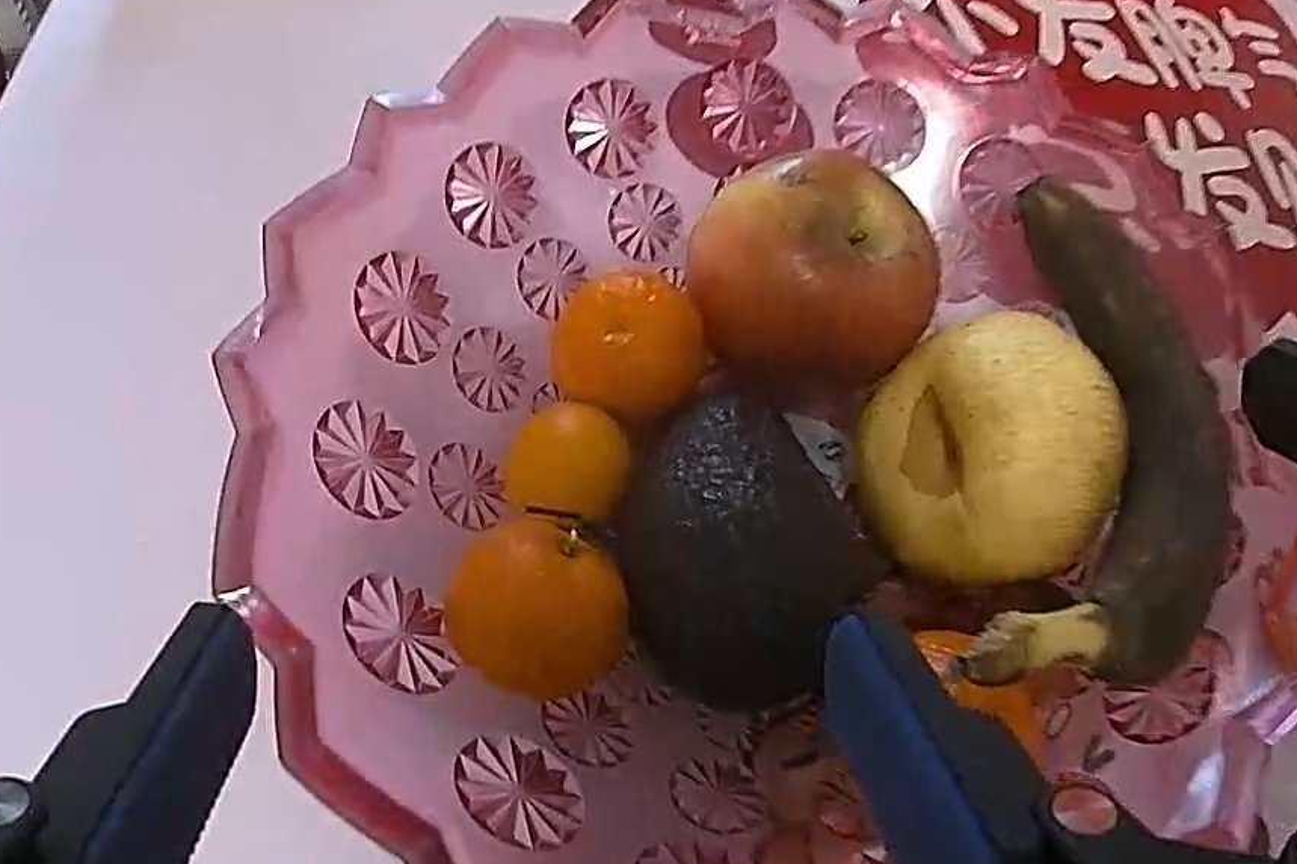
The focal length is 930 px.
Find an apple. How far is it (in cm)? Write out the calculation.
Position in the image: (814, 269)
Edge pixels: (768, 162), (861, 387)
Apparent size = sqrt((861 - 768)^2 + (387 - 162)^2) = 243 px
Actual size ≈ 6.2 cm
Distance = focal length * actual size / apparent size = 930 * 6.2 / 243 = 23.7 cm
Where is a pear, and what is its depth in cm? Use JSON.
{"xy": [988, 443], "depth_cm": 18.6}
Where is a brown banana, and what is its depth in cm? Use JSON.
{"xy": [1139, 413], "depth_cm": 19.4}
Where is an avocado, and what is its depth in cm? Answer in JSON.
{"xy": [739, 549], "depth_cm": 18.9}
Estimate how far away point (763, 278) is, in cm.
22.4
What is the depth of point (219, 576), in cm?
17.4
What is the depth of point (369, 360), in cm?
22.6
